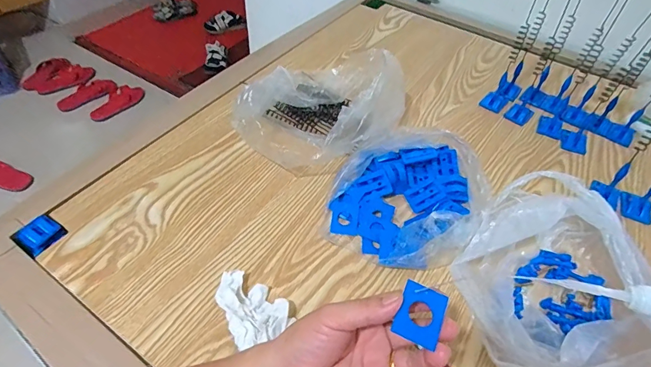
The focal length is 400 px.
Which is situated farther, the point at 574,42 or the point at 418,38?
the point at 418,38

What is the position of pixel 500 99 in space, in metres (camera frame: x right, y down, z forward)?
(0.287, -0.138, 0.650)

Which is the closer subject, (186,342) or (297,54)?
(186,342)

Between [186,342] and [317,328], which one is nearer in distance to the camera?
[317,328]

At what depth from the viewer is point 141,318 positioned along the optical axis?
395 millimetres

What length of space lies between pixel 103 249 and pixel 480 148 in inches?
20.26

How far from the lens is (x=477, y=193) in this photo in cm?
49.1

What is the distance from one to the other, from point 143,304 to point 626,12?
0.715 metres

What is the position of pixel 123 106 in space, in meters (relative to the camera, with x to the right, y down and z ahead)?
(-0.963, -0.365, 1.875)

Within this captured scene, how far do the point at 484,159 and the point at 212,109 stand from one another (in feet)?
1.369

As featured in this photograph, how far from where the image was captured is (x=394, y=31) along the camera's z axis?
0.806 m

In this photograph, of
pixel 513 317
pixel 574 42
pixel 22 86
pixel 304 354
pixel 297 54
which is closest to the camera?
pixel 304 354

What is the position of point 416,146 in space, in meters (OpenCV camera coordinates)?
(0.121, -0.049, 0.527)

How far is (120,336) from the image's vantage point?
0.382 meters

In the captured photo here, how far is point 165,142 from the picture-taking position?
56.1 centimetres

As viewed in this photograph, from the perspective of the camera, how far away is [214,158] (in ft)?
1.796

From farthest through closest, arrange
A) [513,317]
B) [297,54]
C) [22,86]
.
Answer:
[22,86]
[297,54]
[513,317]

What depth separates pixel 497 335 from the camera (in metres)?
0.364

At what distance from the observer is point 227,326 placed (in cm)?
39.1

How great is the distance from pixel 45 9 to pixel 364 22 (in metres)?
2.352

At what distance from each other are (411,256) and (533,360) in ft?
0.472

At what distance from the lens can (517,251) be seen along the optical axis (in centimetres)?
46.4

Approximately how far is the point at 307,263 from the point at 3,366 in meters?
1.336
